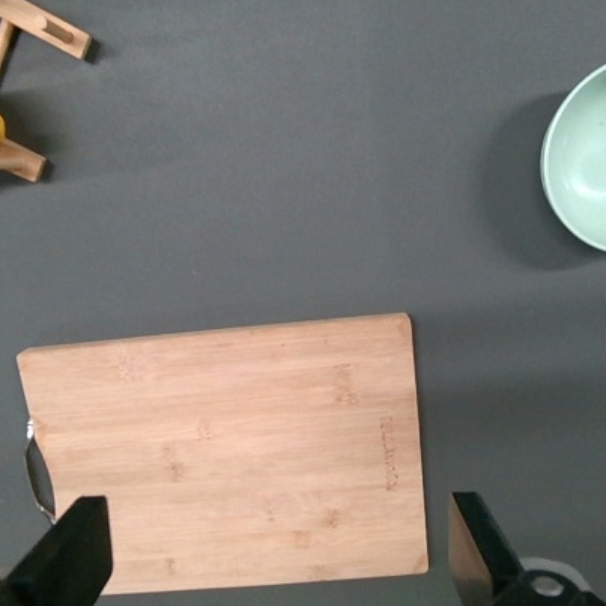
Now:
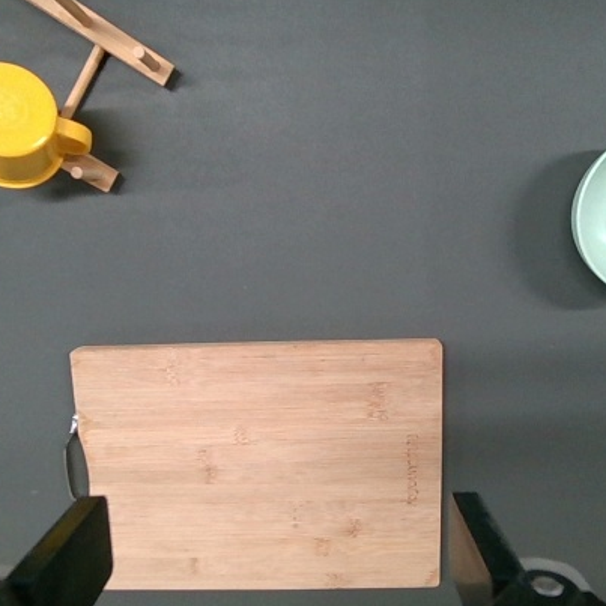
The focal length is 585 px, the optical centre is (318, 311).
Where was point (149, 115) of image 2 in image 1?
[71, 93]
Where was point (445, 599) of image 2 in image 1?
[437, 586]
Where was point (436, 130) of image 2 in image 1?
[386, 83]
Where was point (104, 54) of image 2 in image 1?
[14, 29]
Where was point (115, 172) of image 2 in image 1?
[41, 158]
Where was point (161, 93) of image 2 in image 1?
[82, 68]
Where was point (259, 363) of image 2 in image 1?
[215, 352]
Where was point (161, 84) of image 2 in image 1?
[79, 58]
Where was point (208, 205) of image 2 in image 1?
[145, 186]
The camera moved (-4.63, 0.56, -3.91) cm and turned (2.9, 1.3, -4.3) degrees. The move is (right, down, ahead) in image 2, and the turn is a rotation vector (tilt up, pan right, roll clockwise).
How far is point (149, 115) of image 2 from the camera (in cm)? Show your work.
In image 1: (71, 93)
Lens distortion: small
Corrected for the turn = (71, 93) rotated by (-2.9, -1.3, 4.3) degrees = (76, 106)
Shift in x = 76 − 149 = -73 px
Pixels from centre = 76 − 318 = -242 px
Depth = (focal length × move right − pixels from centre × move ahead) ÷ shift = (585 × (-4.63) − (-242) × (-3.91)) ÷ (-73) = (-2708.55 − 946.22) ÷ (-73) = -3654.77 ÷ (-73) = 50.1 cm
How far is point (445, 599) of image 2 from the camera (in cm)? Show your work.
In image 1: (437, 586)
Lens distortion: small
Corrected for the turn = (437, 586) rotated by (-2.9, -1.3, 4.3) degrees = (404, 630)
Shift in x = 404 − 445 = -41 px
Pixels from centre = 404 − 318 = 86 px
Depth = (focal length × move right − pixels from centre × move ahead) ÷ shift = (585 × (-4.63) − 86 × (-3.91)) ÷ (-41) = (-2708.55 − (-336.26)) ÷ (-41) = -2372.29 ÷ (-41) = 57.9 cm
